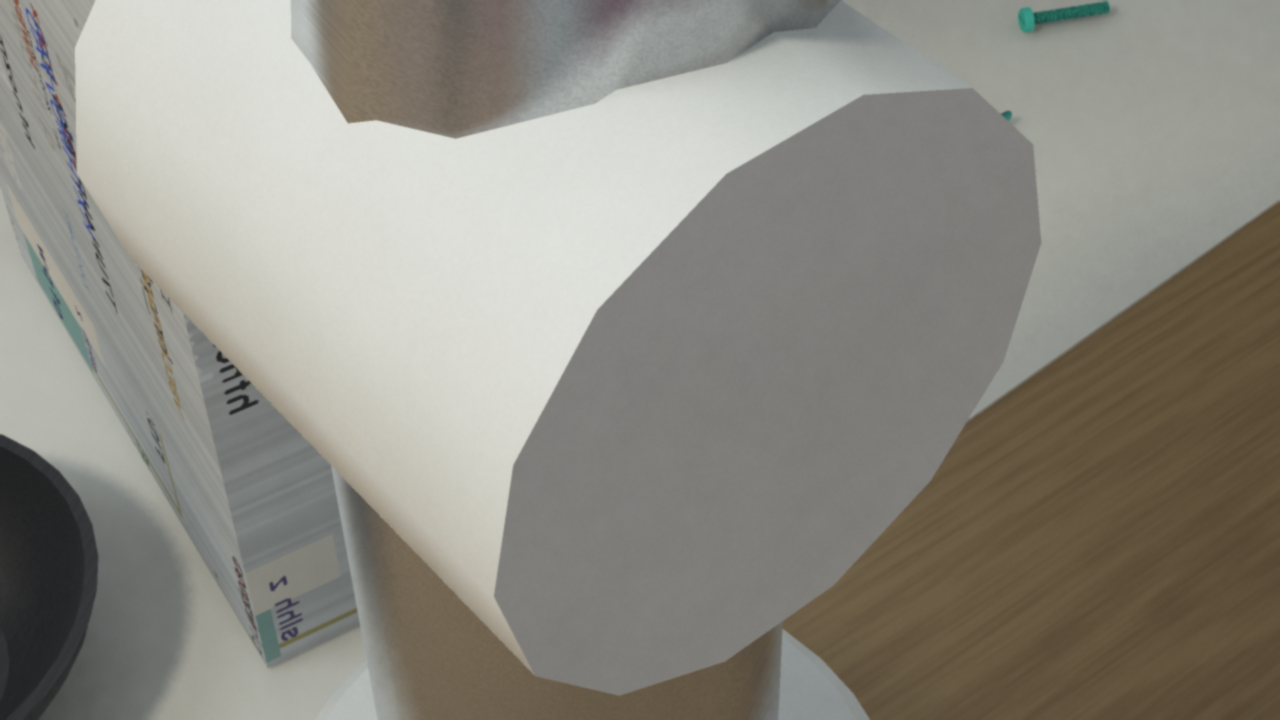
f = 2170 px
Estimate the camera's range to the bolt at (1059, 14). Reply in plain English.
It's roughly 67.2 cm from the lens.
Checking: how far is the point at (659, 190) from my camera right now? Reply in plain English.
25.6 cm.
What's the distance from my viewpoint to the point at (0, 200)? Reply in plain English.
Depth: 62.8 cm.
